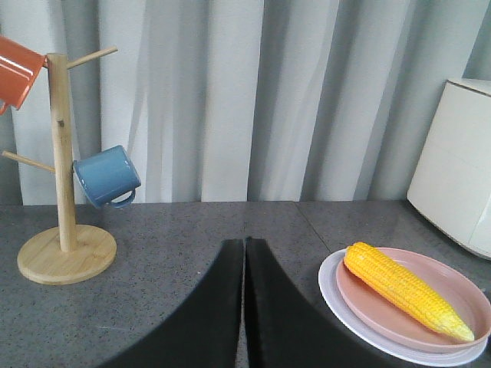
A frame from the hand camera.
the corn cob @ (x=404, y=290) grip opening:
4.8 centimeters
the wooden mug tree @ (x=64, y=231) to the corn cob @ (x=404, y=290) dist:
47.2 centimeters
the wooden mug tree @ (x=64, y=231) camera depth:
53.7 centimeters
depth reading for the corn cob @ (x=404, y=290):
50.1 centimeters
